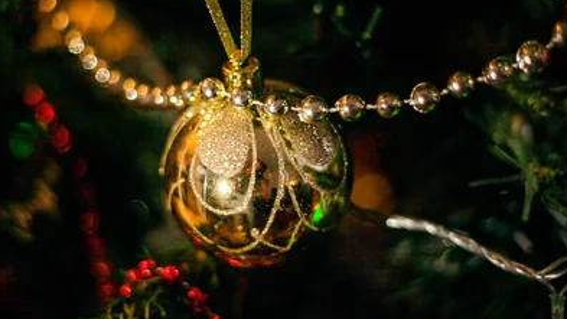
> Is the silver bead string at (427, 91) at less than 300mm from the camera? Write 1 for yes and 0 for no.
0
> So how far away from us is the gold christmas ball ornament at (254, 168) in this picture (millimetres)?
413
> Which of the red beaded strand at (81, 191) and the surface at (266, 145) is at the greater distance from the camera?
red beaded strand at (81, 191)
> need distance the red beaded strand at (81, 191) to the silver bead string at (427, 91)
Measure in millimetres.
150
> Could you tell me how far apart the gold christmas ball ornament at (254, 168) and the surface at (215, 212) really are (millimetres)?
20
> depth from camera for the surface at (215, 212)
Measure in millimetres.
419
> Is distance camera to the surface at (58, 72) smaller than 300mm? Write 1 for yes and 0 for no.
0
